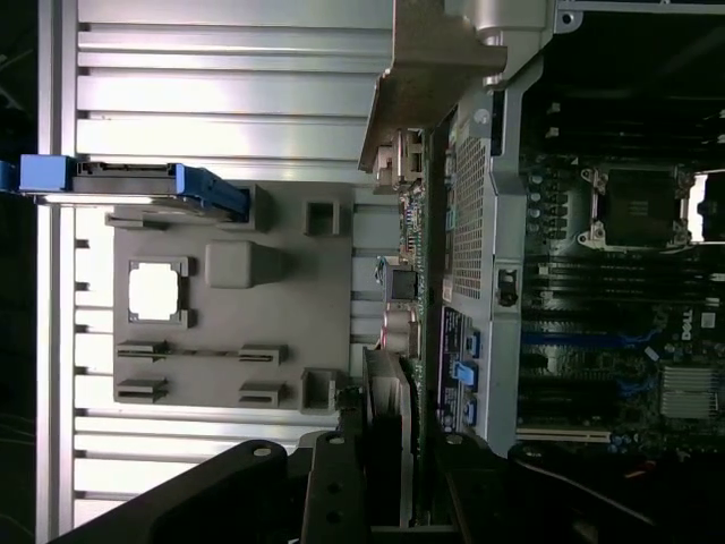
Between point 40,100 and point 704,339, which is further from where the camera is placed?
point 40,100

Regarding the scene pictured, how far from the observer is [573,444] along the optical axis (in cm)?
38.7

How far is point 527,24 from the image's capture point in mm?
234

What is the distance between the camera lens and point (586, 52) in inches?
11.50

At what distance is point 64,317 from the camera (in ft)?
1.374

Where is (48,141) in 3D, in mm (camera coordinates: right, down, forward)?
(-292, -127, 412)

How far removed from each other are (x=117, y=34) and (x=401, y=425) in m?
0.460

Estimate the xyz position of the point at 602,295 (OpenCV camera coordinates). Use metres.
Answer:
(0.209, 0.015, 0.385)

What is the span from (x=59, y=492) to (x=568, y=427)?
18.90 inches

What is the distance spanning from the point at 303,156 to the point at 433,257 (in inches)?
5.89

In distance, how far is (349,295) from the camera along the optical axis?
406 millimetres

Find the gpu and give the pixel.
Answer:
(410, 278)

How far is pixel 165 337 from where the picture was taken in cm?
40.7

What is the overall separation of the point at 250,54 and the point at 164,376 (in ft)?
1.004

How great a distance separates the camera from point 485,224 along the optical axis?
25.8 centimetres

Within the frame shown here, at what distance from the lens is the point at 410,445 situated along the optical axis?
0.119 meters

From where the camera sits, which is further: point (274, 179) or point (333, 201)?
point (274, 179)

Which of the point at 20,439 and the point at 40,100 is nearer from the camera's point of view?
the point at 40,100
